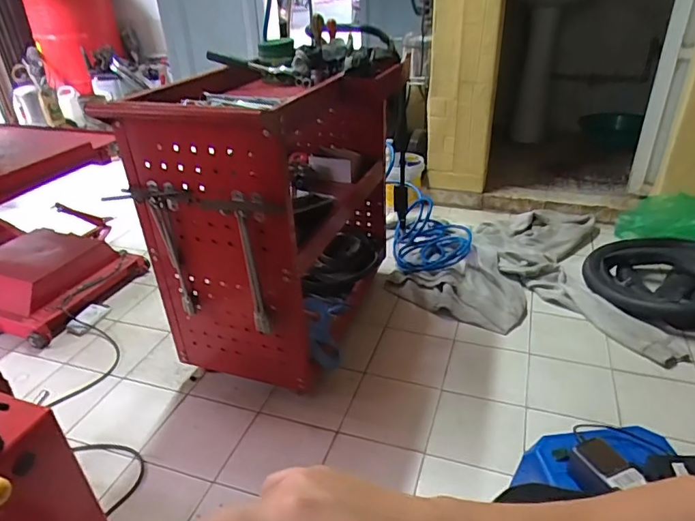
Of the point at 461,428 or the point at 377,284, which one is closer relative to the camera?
the point at 461,428

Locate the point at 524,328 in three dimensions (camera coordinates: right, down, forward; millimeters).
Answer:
(524, 201, 1462)

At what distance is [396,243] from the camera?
1.910 metres

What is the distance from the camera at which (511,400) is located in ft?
3.978

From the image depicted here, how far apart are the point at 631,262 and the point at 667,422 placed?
701 millimetres

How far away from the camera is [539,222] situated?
2.064 m

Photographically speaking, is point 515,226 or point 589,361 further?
point 515,226

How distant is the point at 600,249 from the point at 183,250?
1.446m

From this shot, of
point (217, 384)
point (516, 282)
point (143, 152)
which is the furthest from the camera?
point (516, 282)

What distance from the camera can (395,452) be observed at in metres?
1.100

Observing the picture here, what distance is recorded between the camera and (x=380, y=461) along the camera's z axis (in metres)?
1.089

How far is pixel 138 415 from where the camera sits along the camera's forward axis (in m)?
1.218

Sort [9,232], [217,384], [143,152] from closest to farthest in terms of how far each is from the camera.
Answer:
[143,152] → [217,384] → [9,232]

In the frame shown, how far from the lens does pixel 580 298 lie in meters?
1.548

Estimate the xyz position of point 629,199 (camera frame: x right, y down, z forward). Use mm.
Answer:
(1164, -252, 2044)

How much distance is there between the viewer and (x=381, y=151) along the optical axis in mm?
1764

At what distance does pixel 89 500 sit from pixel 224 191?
0.595m

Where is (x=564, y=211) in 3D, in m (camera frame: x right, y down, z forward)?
(0.923, -0.208, 2.104)

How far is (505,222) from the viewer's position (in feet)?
6.817

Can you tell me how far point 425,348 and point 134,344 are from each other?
861 mm

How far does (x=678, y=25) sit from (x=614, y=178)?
0.778 meters

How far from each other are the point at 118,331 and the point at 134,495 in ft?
2.086
